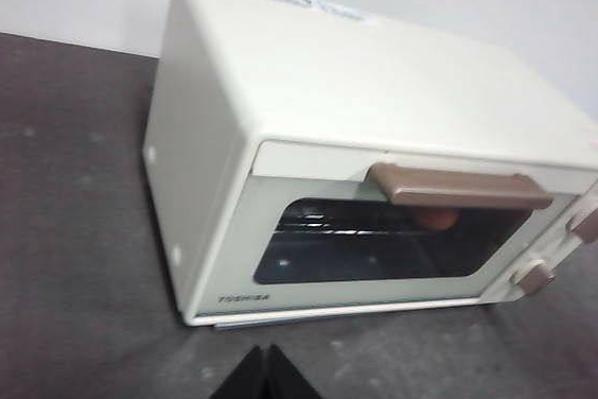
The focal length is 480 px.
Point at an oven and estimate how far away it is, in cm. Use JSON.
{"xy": [344, 146], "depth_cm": 26.3}
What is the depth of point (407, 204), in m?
0.275
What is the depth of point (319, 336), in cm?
42.7
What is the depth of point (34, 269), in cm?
38.3
